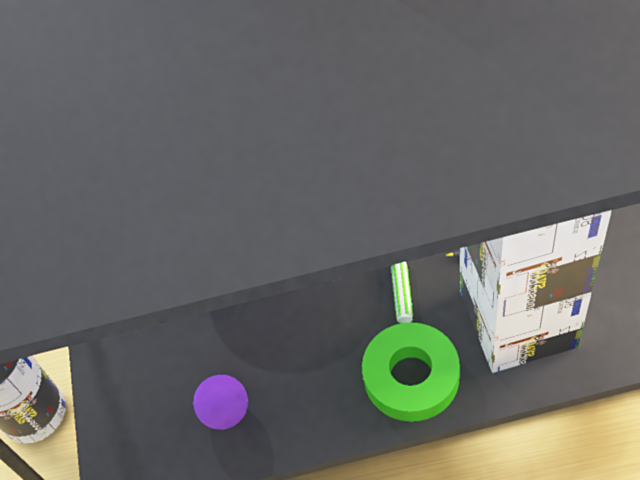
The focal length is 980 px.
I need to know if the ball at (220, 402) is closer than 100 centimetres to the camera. Yep
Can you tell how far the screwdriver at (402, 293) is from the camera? Approx. 76.3 centimetres
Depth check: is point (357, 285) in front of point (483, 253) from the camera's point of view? Nope
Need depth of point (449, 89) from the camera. Approx. 54.3 centimetres
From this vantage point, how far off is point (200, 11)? Approx. 59.8 centimetres
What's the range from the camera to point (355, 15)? Approx. 58.1 centimetres
